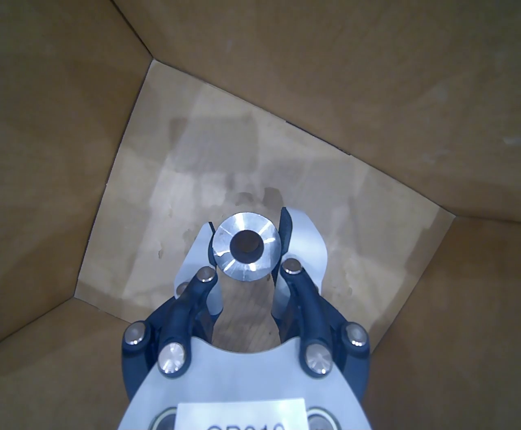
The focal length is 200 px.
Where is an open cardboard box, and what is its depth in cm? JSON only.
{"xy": [284, 62], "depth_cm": 9.3}
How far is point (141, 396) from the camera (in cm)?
5.9
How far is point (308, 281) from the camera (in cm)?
8.0
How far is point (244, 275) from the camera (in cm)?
10.2
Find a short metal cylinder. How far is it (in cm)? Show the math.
Position in the image: (245, 247)
Opposite edges: (212, 246), (281, 246)
Apparent size = 281 - 212 = 69 px
Physical size ~ 3.6 cm
Depth = focal length * physical size / apparent size = 200 * 3.6 / 69 = 10.4 cm
